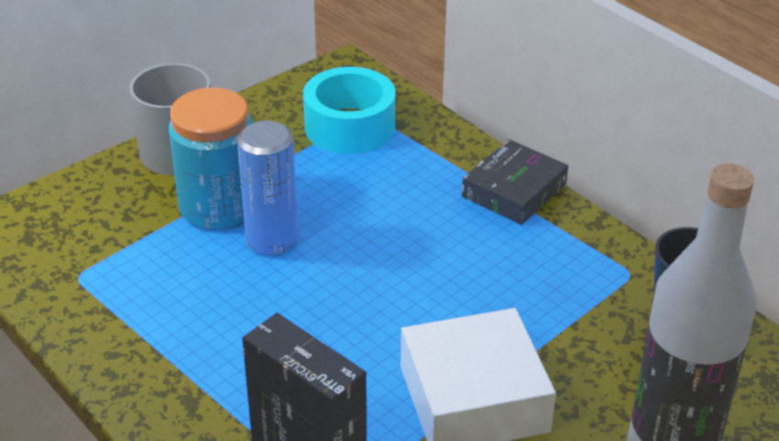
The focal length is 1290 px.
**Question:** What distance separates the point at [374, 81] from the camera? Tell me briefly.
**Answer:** It's about 1.5 m away.

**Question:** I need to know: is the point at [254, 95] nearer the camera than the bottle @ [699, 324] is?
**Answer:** no

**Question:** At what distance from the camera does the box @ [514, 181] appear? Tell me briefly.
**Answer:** The camera is 1.3 m from the box @ [514, 181].

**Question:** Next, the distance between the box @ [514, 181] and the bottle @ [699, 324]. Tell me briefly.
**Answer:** It comes to 0.4 m.

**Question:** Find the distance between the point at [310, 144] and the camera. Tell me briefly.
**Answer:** 1.4 m, roughly.

